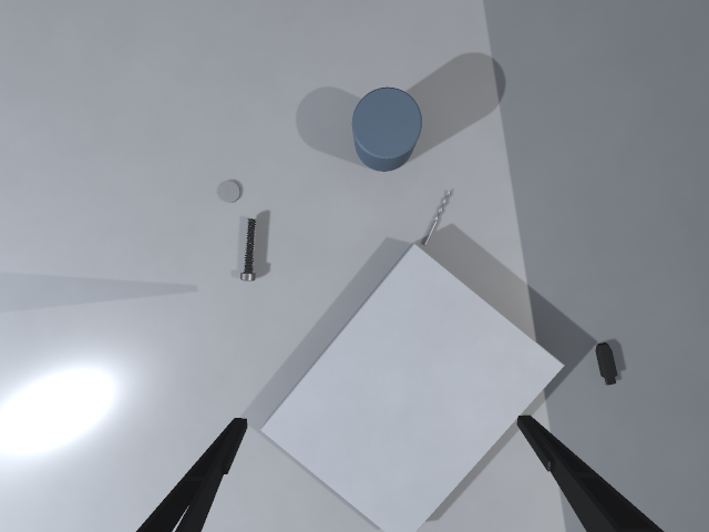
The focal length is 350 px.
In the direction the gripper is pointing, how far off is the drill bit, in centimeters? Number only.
18.2
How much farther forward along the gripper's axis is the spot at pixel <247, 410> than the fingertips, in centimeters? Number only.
16.0
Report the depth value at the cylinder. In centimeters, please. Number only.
25.3
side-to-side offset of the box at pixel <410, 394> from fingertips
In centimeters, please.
right 3.5
